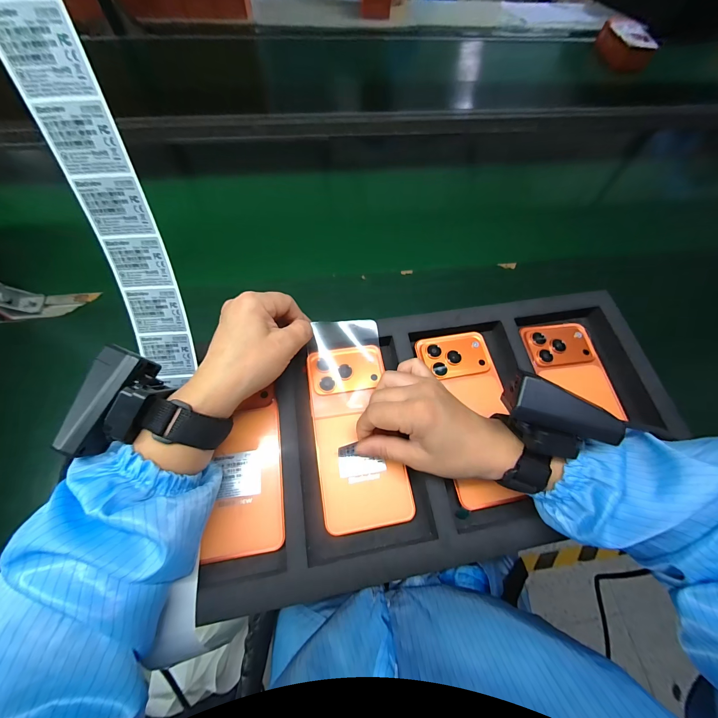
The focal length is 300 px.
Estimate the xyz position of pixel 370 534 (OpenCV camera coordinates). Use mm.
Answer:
(10, 145, 251)

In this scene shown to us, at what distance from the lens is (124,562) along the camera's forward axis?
0.547 feet

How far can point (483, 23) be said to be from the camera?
1087 millimetres

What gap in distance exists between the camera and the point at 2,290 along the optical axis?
44.5cm

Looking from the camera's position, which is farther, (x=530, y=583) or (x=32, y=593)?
(x=530, y=583)

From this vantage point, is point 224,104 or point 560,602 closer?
point 560,602

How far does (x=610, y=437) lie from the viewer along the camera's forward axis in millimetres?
198

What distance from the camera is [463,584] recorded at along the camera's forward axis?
1.350 ft

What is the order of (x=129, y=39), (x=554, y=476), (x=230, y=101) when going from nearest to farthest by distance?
1. (x=554, y=476)
2. (x=129, y=39)
3. (x=230, y=101)

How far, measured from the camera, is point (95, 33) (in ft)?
2.656

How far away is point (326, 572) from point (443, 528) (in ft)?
0.311

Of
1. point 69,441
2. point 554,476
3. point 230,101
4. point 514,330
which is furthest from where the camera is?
point 230,101

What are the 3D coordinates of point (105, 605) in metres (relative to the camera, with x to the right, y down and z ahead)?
(-0.137, 0.133, 0.163)

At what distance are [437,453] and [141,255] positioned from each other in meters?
0.262

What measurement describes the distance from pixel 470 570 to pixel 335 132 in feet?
2.920

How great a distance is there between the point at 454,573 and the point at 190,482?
1.284 feet

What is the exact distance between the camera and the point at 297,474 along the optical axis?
251 mm

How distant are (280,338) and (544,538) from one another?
25.9 centimetres

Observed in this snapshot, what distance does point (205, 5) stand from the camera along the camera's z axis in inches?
34.78

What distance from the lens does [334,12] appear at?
41.72 inches

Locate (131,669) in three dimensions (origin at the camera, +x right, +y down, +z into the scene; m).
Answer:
(-0.129, 0.176, 0.172)

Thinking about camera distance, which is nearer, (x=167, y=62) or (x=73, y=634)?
(x=73, y=634)

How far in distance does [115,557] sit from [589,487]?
29.3 cm
